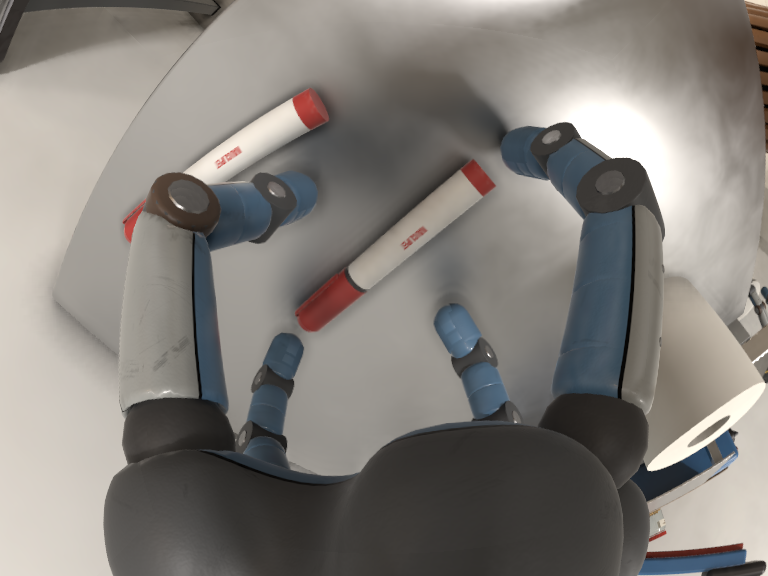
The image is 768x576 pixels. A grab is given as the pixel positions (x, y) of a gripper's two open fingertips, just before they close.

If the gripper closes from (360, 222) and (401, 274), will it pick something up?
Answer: Yes

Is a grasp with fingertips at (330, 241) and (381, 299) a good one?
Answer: Yes

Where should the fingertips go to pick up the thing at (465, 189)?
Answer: [[356, 227], [406, 270]]

